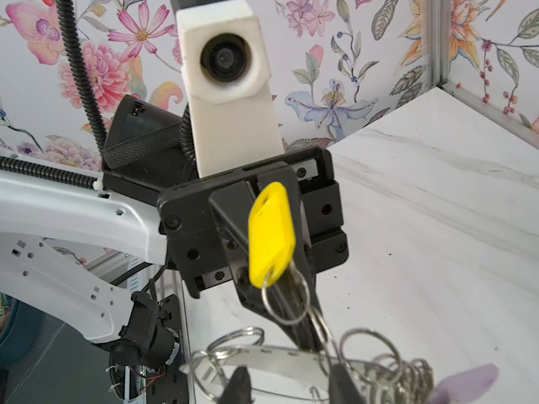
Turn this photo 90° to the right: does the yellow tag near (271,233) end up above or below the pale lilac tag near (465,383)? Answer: above
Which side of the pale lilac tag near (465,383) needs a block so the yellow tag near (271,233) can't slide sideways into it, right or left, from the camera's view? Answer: left
